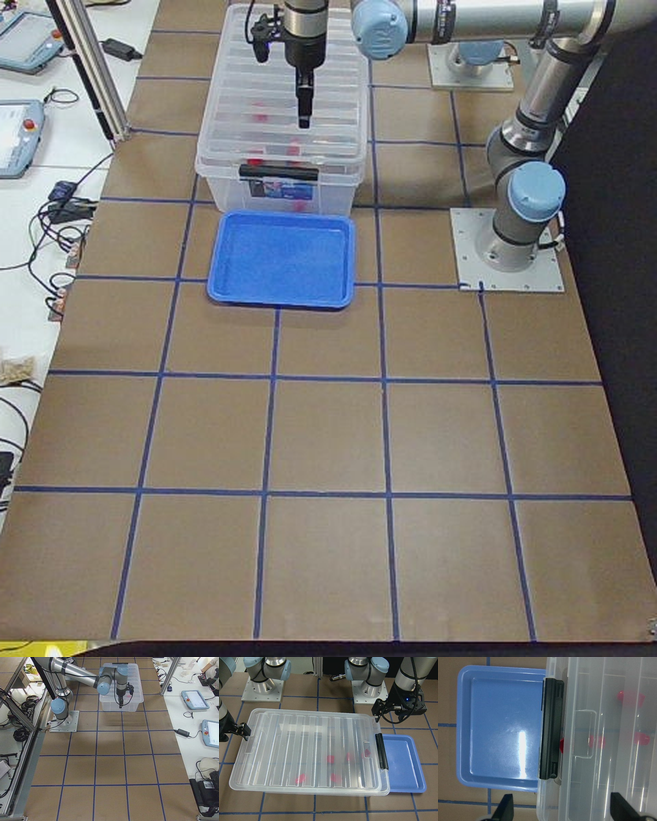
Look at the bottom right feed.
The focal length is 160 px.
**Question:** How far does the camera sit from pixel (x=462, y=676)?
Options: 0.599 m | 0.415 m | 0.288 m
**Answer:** 0.415 m

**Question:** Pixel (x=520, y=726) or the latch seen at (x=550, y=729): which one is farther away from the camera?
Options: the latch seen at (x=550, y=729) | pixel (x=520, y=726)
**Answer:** pixel (x=520, y=726)

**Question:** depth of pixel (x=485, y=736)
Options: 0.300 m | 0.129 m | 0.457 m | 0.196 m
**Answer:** 0.457 m

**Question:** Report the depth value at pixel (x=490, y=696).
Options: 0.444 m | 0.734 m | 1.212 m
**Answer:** 0.444 m

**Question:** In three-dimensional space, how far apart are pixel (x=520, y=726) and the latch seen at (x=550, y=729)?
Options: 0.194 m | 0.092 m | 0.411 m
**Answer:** 0.194 m

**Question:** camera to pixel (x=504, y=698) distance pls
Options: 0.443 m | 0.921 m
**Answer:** 0.443 m

